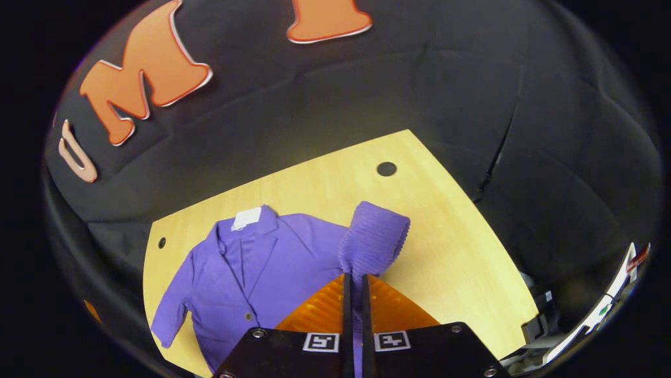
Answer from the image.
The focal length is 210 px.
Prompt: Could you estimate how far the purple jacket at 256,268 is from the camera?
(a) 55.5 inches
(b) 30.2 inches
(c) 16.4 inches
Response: c

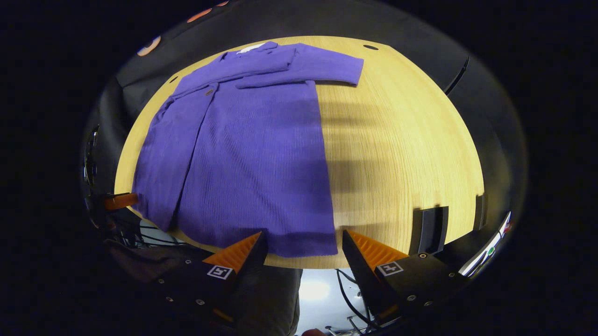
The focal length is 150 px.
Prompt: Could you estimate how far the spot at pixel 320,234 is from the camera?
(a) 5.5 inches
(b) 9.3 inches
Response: a

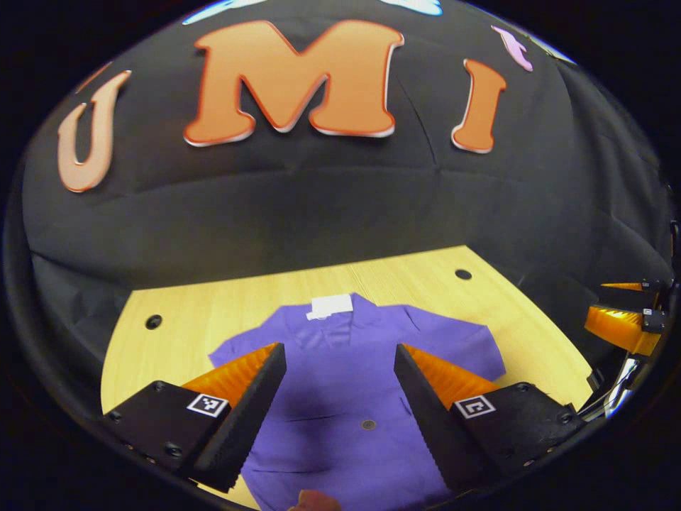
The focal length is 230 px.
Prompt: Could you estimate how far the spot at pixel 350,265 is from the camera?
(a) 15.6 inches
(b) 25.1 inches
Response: b

